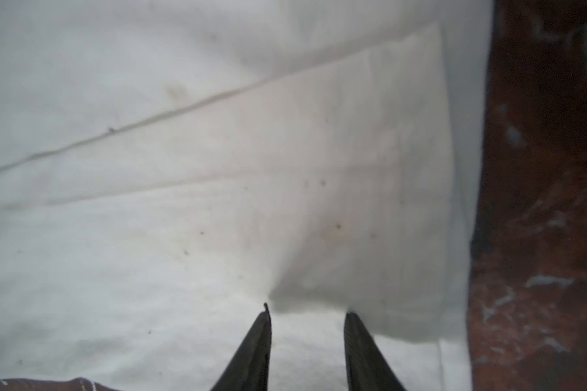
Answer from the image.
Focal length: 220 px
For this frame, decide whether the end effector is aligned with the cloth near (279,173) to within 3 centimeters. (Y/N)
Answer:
N
